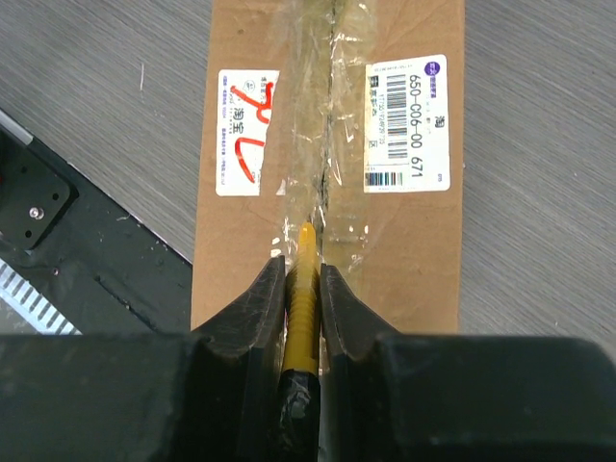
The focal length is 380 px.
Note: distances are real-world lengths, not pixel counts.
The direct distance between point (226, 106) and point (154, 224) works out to 5.7 in.
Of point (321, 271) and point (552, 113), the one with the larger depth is point (552, 113).
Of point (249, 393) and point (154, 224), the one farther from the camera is point (154, 224).
